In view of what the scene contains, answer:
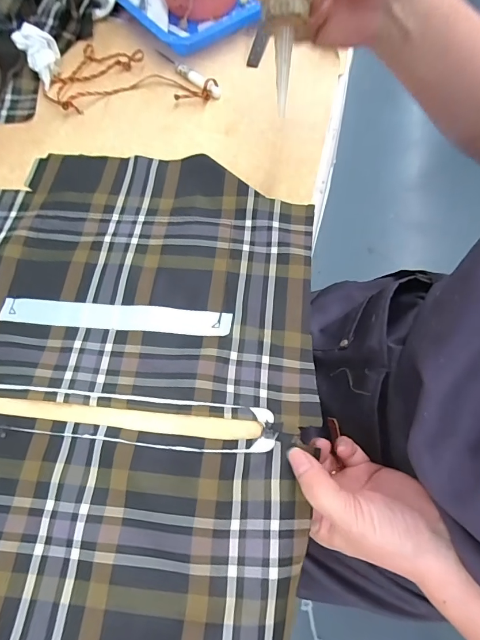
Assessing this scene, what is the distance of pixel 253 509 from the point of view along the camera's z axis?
25.5cm

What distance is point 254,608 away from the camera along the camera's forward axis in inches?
9.17

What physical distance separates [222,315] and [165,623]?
0.737 ft

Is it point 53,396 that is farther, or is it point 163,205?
point 163,205

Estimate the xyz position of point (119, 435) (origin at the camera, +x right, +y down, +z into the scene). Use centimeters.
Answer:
(-9.5, 9.1, 28.6)

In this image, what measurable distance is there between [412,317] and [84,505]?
0.323 metres

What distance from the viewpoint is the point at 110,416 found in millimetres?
294

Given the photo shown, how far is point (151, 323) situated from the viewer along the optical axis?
325mm

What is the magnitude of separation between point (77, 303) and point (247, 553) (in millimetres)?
249

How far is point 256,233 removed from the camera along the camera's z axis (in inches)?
14.47

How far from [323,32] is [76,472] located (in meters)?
0.391

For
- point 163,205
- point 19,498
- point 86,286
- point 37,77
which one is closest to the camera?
point 19,498

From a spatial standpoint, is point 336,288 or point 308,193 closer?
point 308,193

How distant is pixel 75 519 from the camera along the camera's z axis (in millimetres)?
261

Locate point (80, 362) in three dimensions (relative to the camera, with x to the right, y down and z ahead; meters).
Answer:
(-0.138, 0.037, 0.315)

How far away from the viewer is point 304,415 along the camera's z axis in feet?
0.932

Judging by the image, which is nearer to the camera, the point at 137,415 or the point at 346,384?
the point at 137,415

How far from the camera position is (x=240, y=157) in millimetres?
411

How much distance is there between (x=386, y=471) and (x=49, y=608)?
257mm

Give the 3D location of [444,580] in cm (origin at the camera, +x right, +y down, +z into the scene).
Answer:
(12.4, 15.9, 22.3)

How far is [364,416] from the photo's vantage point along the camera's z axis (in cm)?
33.4

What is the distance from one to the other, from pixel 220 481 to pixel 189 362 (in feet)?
0.317

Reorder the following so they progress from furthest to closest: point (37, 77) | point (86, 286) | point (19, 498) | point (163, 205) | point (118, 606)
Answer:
point (37, 77), point (163, 205), point (86, 286), point (19, 498), point (118, 606)
